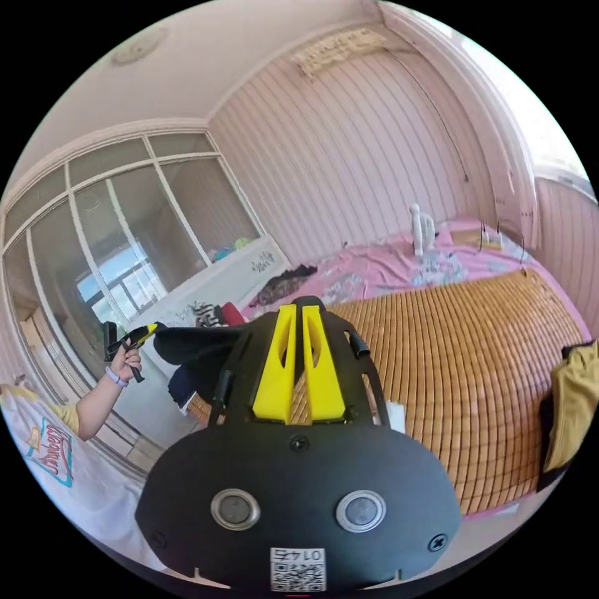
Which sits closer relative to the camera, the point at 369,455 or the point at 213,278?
the point at 369,455

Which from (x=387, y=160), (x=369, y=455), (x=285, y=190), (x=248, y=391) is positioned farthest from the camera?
(x=285, y=190)

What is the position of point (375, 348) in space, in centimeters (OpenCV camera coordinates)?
(26.2, 16.7, 56.0)

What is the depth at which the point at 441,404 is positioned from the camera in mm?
293

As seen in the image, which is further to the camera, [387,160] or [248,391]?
[387,160]

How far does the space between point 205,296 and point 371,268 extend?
1315 millimetres

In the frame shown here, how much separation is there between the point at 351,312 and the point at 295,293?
0.640m

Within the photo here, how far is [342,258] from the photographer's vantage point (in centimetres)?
164.7

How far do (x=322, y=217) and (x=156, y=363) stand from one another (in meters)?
2.063

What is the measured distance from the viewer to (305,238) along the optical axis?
2037mm

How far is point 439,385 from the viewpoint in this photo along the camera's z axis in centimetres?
33.4

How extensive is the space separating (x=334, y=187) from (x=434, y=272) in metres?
1.349

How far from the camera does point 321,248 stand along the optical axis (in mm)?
2041

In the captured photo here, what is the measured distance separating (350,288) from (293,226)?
131.6cm

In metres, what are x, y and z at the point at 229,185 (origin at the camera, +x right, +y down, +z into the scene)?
(-0.893, -1.460, 1.888)

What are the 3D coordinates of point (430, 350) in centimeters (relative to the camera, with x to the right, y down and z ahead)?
(40.2, 15.2, 43.7)

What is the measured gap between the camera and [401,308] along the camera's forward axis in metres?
0.671

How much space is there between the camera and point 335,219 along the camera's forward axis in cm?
177.7

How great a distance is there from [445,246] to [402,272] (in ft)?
1.348

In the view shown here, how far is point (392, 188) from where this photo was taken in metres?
1.363

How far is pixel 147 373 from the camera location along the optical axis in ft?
3.195

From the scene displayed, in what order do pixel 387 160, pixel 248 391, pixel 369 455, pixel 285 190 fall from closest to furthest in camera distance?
pixel 369 455 < pixel 248 391 < pixel 387 160 < pixel 285 190
